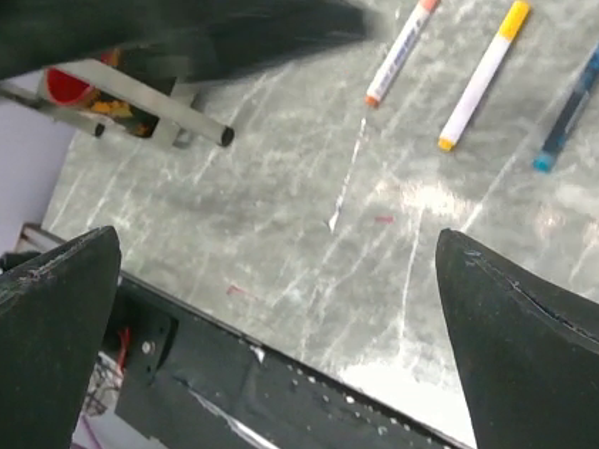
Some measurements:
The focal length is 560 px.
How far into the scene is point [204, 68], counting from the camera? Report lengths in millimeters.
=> 221 millimeters
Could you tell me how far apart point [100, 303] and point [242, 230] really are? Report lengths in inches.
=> 15.9 inches
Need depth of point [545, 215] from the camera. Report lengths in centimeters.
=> 37.0 centimeters
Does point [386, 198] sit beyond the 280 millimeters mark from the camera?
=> Yep
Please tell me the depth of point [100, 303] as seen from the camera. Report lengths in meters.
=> 0.140 meters
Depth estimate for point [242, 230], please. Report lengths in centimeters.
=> 54.3 centimeters
